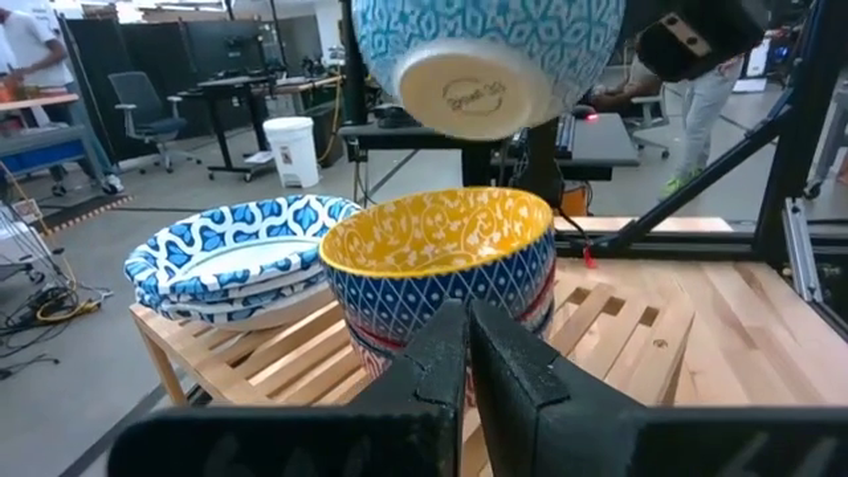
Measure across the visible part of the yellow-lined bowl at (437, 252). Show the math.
Physical size ≈ 10.5 cm
Opposite edges: (331, 286), (553, 234)
Apparent size = √((553 − 331)² + (286 − 234)²) = 228 px
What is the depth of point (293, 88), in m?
4.385
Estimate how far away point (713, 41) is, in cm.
24.3
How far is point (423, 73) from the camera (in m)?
0.158
